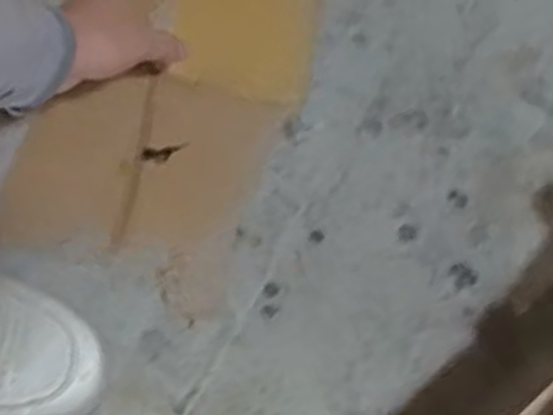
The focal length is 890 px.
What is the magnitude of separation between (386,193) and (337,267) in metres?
0.068

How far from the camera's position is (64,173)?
621 millimetres

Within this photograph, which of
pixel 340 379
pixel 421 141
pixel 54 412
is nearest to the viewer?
pixel 54 412

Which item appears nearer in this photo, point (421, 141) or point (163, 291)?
point (163, 291)

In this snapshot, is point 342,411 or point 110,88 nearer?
point 342,411

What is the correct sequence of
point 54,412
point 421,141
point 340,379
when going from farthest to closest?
point 421,141 → point 340,379 → point 54,412

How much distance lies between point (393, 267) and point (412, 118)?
119 millimetres

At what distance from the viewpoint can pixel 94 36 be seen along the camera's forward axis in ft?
1.650

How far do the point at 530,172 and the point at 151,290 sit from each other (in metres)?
0.291

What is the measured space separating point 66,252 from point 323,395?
0.644 feet

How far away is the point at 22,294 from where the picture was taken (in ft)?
1.798

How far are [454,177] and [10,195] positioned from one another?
0.319 metres

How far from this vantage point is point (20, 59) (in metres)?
0.441

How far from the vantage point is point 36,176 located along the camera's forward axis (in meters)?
0.619

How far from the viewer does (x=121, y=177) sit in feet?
2.053

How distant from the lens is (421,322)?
2.023ft

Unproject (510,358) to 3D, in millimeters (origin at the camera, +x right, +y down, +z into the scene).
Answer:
(153, 99, 601)

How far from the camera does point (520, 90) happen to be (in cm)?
69.8

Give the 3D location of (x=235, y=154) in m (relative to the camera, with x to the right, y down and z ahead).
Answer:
(-0.030, -0.038, 0.645)

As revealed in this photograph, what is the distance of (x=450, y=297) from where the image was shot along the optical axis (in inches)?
24.60

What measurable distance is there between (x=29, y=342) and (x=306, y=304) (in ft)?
0.616

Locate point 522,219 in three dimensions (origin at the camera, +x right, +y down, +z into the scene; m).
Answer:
(0.175, 0.009, 0.655)
